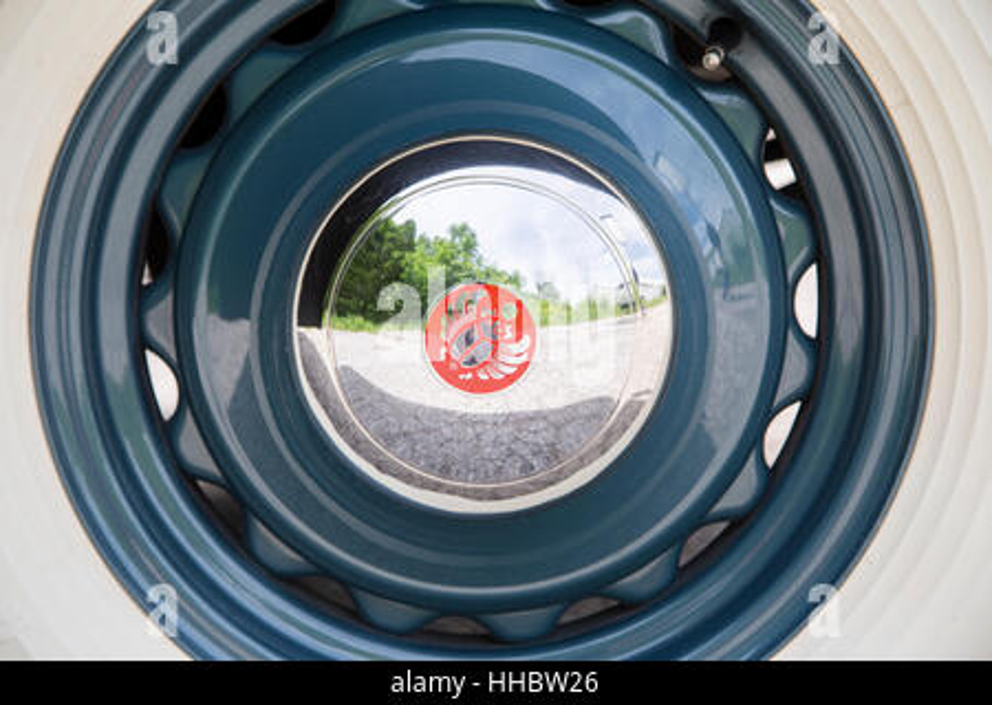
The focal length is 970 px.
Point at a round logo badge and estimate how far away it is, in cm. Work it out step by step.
Position in the image: (479, 338)
Opposite edges: (437, 302), (523, 375)
Apparent size = sqrt((523 - 437)^2 + (375 - 302)^2) = 113 px
True size ≈ 5.5 cm
Depth = focal length * true size / apparent size = 970 * 5.5 / 113 = 47.2 cm
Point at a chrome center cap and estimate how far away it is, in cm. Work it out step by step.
Position in the image: (483, 324)
Opposite edges: (342, 448), (624, 201)
Apparent size = sqrt((624 - 342)^2 + (448 - 201)^2) = 375 px
True size ≈ 18.4 cm
Depth = focal length * true size / apparent size = 970 * 18.4 / 375 = 47.6 cm
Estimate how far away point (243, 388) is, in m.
0.498
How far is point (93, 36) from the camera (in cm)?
44.6
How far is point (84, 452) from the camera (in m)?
0.478
